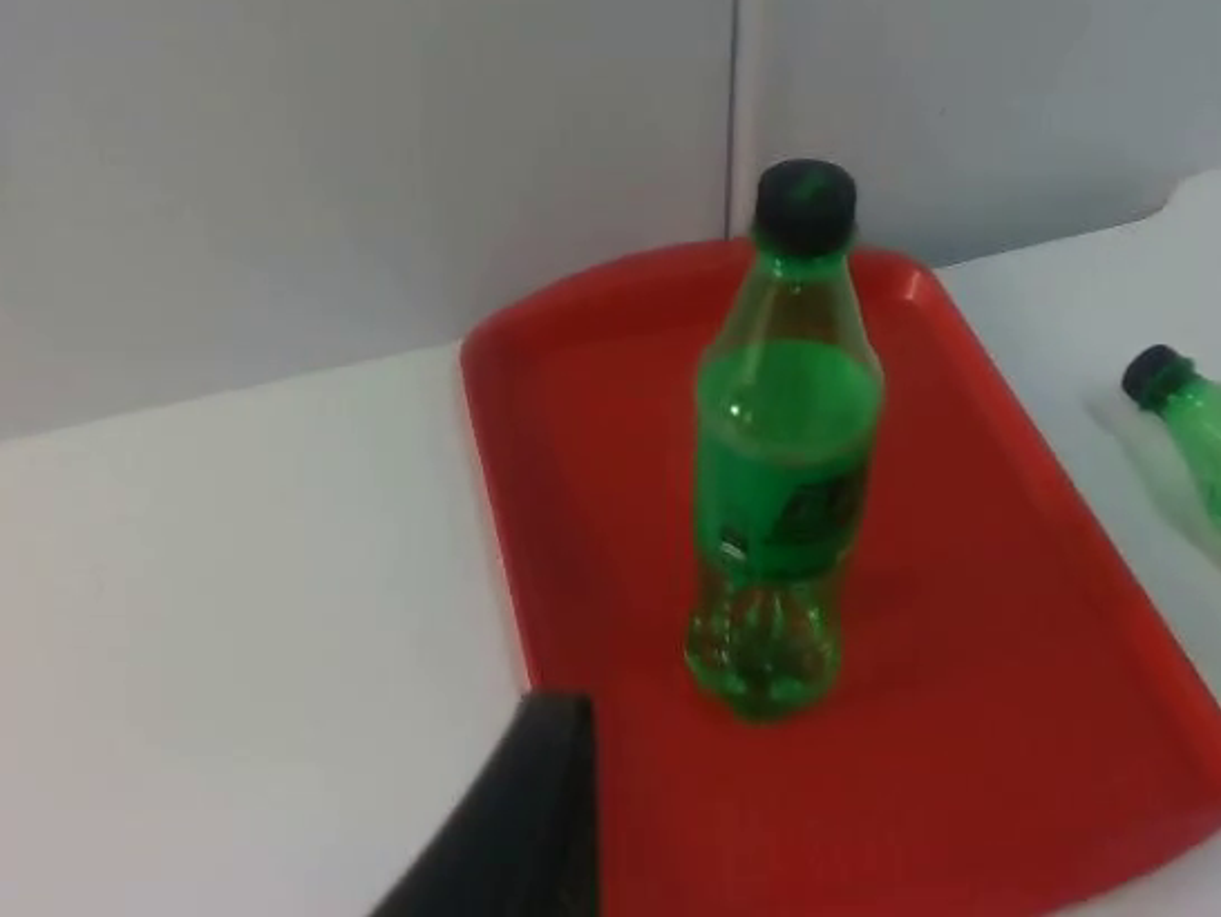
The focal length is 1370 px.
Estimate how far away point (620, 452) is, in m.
0.651
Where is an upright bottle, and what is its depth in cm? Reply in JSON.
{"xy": [783, 481], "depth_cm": 43.8}
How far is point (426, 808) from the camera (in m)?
0.522
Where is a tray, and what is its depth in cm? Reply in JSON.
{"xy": [1029, 627], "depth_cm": 57.4}
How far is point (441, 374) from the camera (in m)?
0.696
